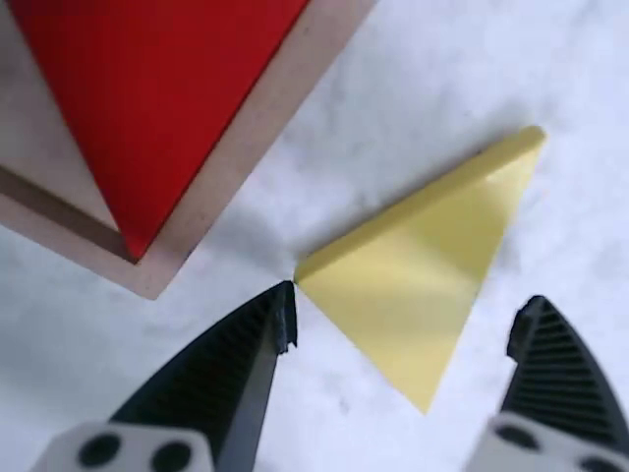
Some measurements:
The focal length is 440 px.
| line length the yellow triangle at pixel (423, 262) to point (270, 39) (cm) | 6 |
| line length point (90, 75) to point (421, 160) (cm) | 7 |
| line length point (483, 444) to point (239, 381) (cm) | 5 |
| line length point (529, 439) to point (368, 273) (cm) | 5 |
